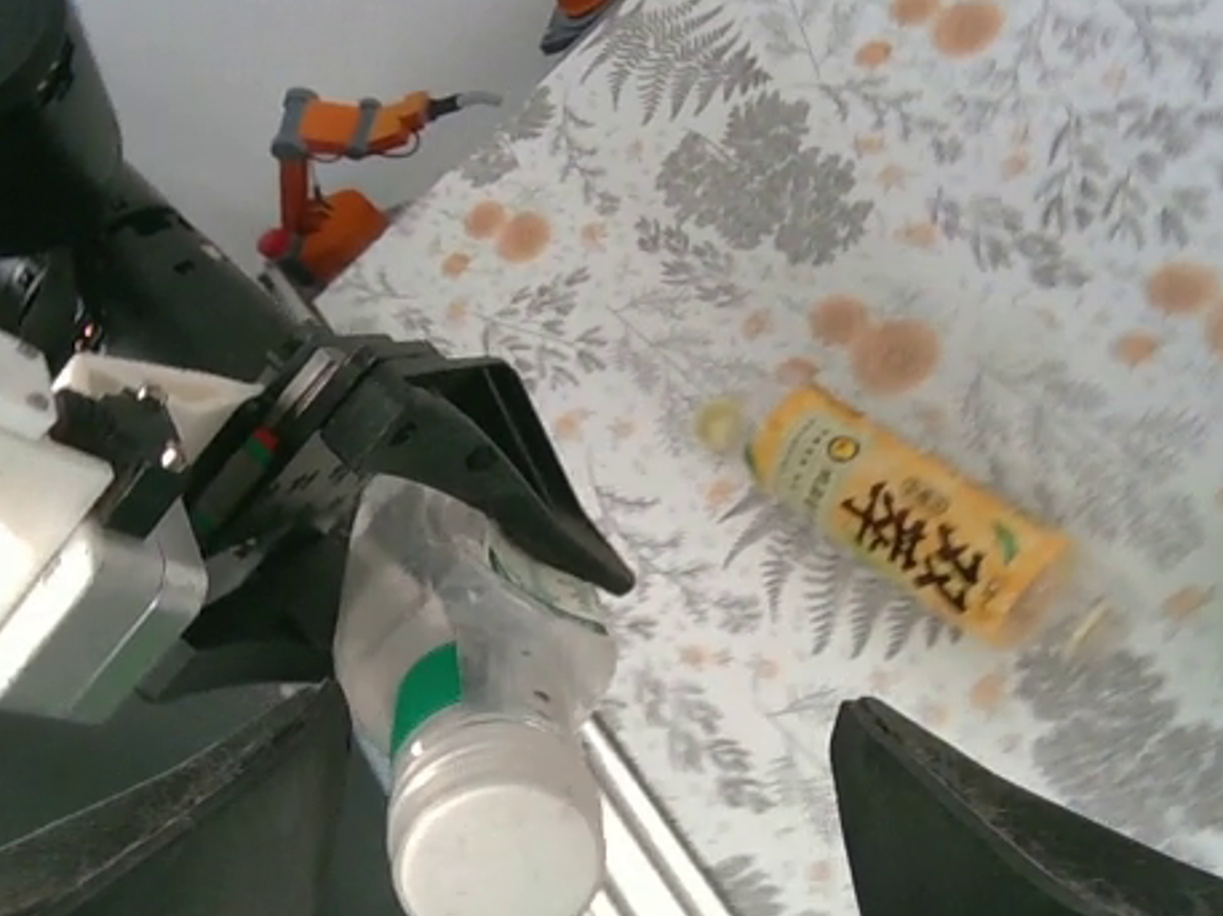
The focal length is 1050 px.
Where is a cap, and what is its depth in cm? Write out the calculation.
Position in the image: (498, 850)
Edge pixels: (388, 835), (602, 835)
Apparent size = 602 - 388 = 214 px
Actual size ≈ 3.8 cm
Depth = focal length * actual size / apparent size = 1050 * 3.8 / 214 = 18.6 cm
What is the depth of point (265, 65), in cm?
71.4
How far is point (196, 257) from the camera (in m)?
0.261
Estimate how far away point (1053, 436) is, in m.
0.533
